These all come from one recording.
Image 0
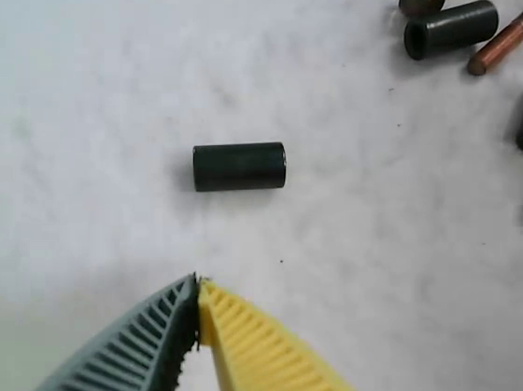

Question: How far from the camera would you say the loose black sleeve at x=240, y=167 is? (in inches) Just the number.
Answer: 6.0

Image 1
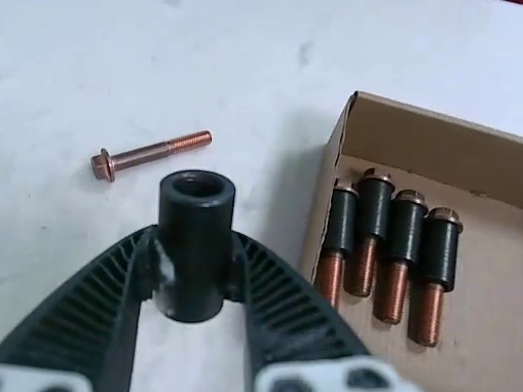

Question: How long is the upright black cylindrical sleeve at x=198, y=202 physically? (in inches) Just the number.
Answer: 1.7

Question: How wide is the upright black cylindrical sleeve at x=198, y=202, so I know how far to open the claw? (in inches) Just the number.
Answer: 0.8

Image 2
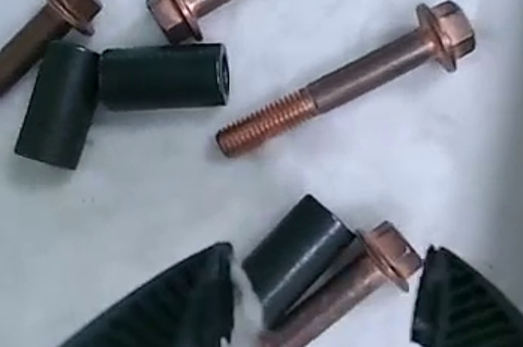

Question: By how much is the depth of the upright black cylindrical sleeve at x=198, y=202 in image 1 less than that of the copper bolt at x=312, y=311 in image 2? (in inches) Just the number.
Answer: 2.3

